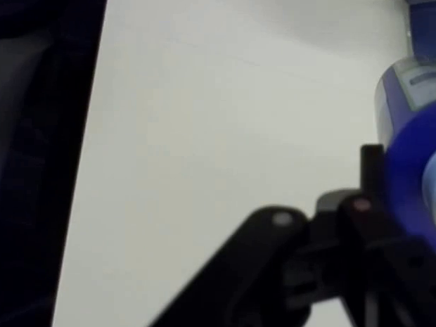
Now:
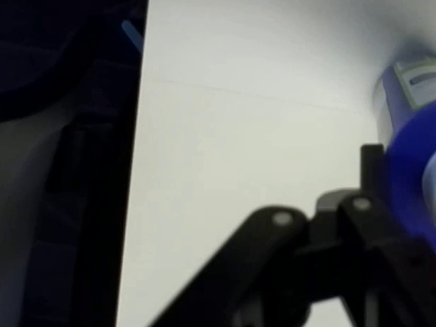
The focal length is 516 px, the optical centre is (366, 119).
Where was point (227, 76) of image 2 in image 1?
[164, 28]
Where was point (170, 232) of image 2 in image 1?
[116, 134]
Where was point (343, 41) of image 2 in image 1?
[248, 14]
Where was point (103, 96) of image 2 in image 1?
[79, 29]
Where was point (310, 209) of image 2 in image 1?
[217, 129]
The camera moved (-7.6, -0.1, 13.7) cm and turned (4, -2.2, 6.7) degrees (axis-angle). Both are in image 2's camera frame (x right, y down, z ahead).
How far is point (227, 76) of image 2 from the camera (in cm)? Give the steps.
Same point in image 1: (164, 28)
Lens distortion: small
Corrected for the turn = (164, 28) rotated by (-4, 2.2, -6.7) degrees = (181, 88)
Shift in x = 181 - 227 = -46 px
Pixels from centre = 181 - 366 = -185 px
Depth = (focal length * move right - pixels from centre * move ahead) / shift = (516 * (-7.6) - (-185) * 13.7) / (-46) = (-3921.6 - (-2534.5)) / (-46) = -1387.1 / (-46) = 30.2 cm
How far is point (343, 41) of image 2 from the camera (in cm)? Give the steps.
Same point in image 1: (248, 14)
Lens distortion: small
Corrected for the turn = (248, 14) rotated by (-4, 2.2, -6.7) degrees = (261, 65)
Shift in x = 261 - 343 = -82 px
Pixels from centre = 261 - 366 = -105 px
Depth = (focal length * move right - pixels from centre * move ahead) / shift = (516 * (-7.6) - (-105) * 13.7) / (-82) = (-3921.6 - (-1438.5)) / (-82) = -2483.1 / (-82) = 30.3 cm
